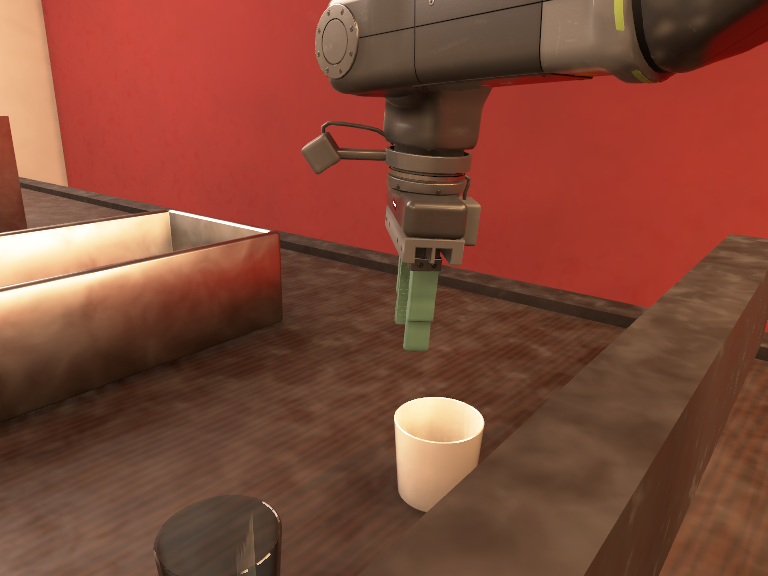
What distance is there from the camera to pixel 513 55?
0.287 m

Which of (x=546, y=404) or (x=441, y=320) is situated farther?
(x=441, y=320)

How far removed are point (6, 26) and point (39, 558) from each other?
3.823 metres

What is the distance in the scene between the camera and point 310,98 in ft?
7.589

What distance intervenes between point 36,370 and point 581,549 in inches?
25.30

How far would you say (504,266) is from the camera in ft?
6.404

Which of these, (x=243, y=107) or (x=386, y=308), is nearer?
(x=386, y=308)

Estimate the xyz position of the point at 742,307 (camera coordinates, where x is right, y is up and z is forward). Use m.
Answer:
(0.290, -0.016, 0.474)

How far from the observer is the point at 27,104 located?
3.489 metres

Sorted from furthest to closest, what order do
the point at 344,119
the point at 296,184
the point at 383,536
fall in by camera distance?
1. the point at 296,184
2. the point at 344,119
3. the point at 383,536

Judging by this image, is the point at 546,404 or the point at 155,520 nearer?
the point at 546,404

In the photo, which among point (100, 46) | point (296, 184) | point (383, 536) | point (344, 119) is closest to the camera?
point (383, 536)

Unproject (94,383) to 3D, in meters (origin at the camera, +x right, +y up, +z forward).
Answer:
(-0.354, -0.117, 0.717)

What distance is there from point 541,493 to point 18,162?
4.059 m

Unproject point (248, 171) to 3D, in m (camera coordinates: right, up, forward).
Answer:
(-0.611, 0.525, 2.643)

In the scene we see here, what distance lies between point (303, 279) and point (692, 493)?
859mm

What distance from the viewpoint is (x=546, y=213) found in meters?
1.819

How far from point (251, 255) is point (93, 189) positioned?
3168mm

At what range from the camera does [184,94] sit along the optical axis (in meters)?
2.803

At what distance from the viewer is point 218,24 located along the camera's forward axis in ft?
8.346

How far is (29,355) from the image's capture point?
0.650 metres

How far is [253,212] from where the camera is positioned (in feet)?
8.815

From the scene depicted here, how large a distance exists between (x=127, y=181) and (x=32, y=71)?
3.117ft
